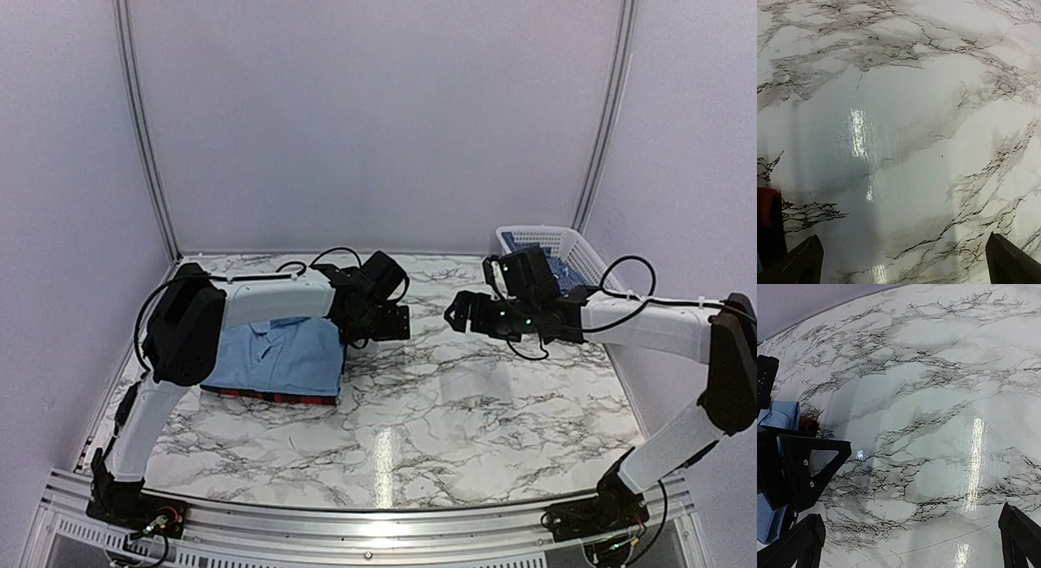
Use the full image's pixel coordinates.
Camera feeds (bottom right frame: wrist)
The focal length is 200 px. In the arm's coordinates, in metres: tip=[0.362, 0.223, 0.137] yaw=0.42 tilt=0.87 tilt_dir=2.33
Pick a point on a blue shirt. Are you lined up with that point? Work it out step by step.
Blue shirt: pixel (783, 410)
Where the gripper would land if lowered straight down: (949, 509)
Error right in the picture ≈ -0.230 m
Error up in the picture ≈ 0.133 m
Picture right, in the arm's axes = (cos(yaw), sin(yaw)) = (cos(0.42), sin(0.42)) = (0.913, 0.408)
Picture up, in the arm's axes = (-sin(yaw), cos(yaw)) = (-0.408, 0.913)
Move = error right × picture right + error up × picture up = -0.230 × (0.913, 0.408) + 0.133 × (-0.408, 0.913) = (-0.264, 0.028) m
New position = tip + move = (0.362, 0.223) + (-0.264, 0.028) = (0.098, 0.251) m
Distance to move = √((-0.264)² + 0.028²) = 0.265 m
Lined up (within 0.02 m)? 0.265 ≥ 0.02, so no
